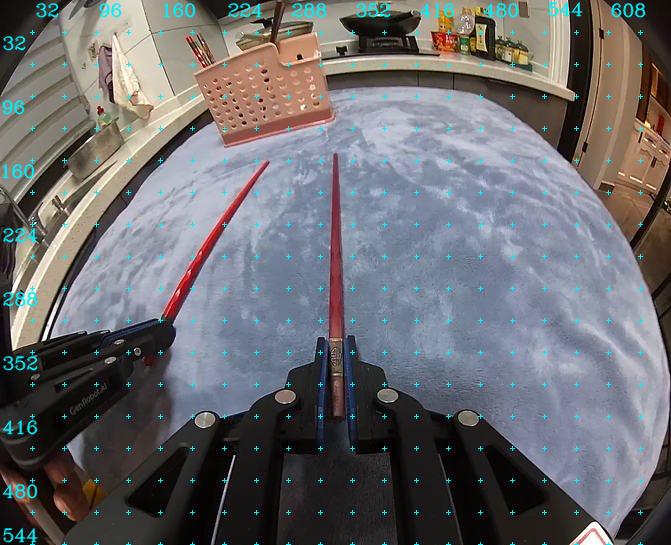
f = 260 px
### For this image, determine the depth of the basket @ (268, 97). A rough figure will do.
29 cm or so.

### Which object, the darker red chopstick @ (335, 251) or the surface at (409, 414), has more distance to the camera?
The darker red chopstick @ (335, 251) is deeper.

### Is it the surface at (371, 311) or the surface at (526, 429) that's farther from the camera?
Farther: the surface at (371, 311)

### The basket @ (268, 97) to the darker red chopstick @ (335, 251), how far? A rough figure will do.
About 28 cm.

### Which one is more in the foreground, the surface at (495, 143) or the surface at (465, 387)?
The surface at (465, 387) is nearer the lens.

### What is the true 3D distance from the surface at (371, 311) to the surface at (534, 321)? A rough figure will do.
It's about 10 cm.

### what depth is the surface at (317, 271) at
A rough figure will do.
Somewhere near 17 cm.

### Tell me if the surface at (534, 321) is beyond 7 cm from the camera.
Yep.

